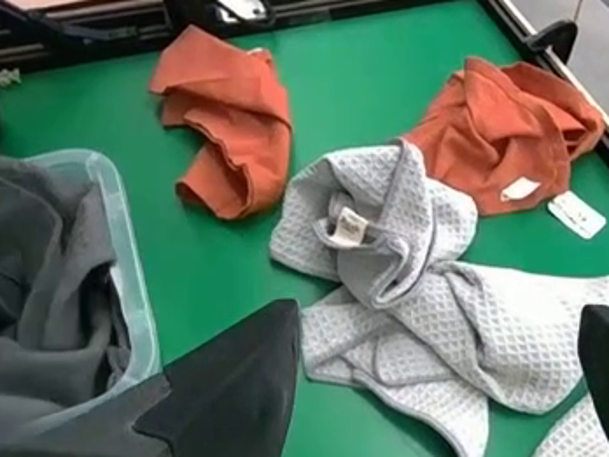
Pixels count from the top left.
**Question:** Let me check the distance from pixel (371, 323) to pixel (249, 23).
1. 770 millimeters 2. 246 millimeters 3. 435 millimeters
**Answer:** 3.

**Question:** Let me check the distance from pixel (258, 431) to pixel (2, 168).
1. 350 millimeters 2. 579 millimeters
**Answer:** 1.

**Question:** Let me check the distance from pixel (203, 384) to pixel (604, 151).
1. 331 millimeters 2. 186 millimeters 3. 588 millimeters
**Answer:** 3.

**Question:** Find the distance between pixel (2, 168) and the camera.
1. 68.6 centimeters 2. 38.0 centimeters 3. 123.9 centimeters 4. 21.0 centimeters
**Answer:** 2.

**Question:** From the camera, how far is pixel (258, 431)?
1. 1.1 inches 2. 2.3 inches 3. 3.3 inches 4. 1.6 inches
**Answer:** 3.

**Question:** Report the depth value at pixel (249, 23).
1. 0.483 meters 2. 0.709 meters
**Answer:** 2.

